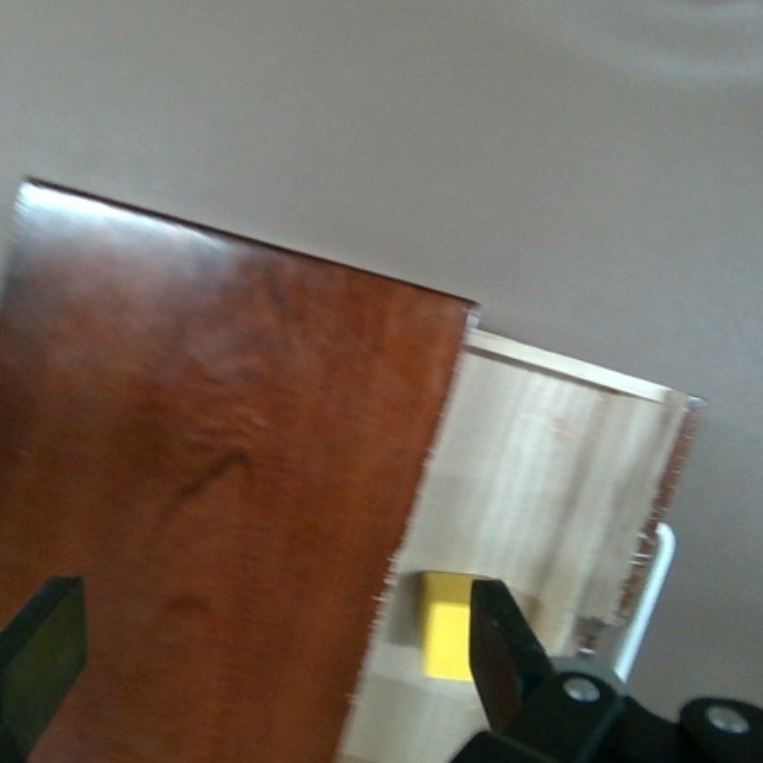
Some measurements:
hand lateral shift for the block at [447, 625]: 8.8 centimeters to the right.
remaining stroke from the fingertips to the block at [447, 625]: 22.3 centimeters.
the block at [447, 625] up/down from approach axis (gripper frame): 11.5 centimeters down.
